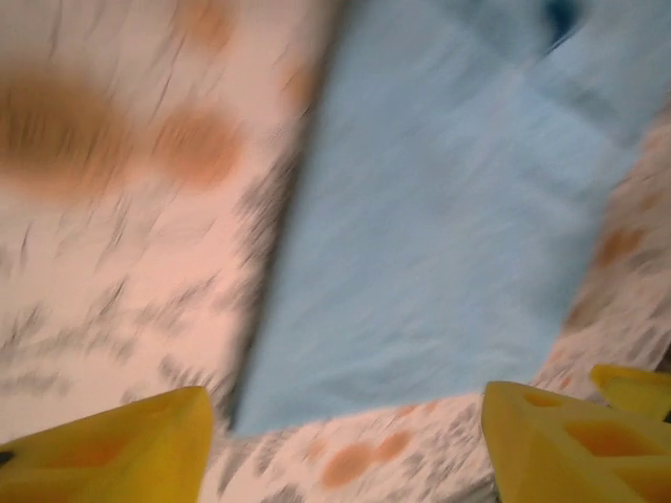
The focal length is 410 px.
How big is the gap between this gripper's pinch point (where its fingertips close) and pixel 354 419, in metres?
0.177

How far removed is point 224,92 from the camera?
0.138 metres

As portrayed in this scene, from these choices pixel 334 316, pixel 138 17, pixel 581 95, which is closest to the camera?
pixel 138 17

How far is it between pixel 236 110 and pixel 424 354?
0.194m

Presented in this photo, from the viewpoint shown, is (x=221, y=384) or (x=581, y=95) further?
(x=581, y=95)

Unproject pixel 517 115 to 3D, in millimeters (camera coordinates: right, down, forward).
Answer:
(97, -75, 222)

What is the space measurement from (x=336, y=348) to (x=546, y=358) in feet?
0.854

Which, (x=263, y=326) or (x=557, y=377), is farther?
(x=557, y=377)

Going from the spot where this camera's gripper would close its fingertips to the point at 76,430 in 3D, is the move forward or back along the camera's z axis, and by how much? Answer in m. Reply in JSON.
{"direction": "back", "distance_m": 0.023}

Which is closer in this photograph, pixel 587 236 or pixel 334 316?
pixel 334 316

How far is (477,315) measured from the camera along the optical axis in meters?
0.283

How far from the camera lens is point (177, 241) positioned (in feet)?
0.493

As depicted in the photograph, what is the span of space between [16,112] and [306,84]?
0.297 feet

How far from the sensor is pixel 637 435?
2.58 inches

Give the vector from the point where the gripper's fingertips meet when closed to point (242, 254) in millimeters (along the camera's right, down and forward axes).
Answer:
(-41, -34, 73)

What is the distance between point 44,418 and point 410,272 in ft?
0.574

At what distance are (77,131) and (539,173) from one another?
0.244 meters

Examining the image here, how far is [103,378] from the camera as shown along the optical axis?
156 millimetres

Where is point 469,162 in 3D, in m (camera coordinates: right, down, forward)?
(0.069, -0.047, 0.216)

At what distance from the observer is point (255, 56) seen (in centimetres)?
13.9

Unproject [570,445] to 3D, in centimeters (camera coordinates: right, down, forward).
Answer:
(3.6, 3.0, 6.2)

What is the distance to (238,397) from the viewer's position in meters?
0.197

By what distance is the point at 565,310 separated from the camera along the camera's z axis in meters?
0.360

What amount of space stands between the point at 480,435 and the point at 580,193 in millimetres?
230

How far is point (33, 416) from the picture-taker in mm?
148

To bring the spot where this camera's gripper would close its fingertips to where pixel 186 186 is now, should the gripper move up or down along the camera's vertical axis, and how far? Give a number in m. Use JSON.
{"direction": "up", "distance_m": 0.058}

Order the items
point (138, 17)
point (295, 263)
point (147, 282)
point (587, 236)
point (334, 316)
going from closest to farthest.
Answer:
1. point (138, 17)
2. point (147, 282)
3. point (295, 263)
4. point (334, 316)
5. point (587, 236)
